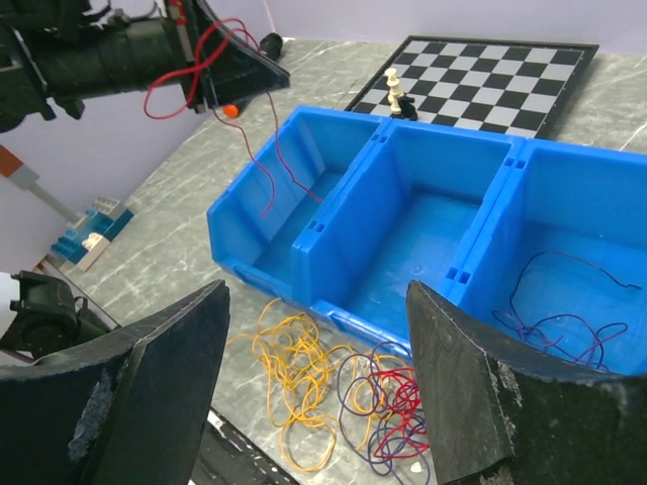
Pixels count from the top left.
Q: My fingers vs the blue plastic three-compartment bin at (446, 207): how far apart, left to right? Measure in m. Tell me briefly.
A: About 0.150 m right, I think.
Q: if the hand moves 0.2 m straight ahead, does it still fall short of the blue plastic three-compartment bin at (446, 207)
A: Yes
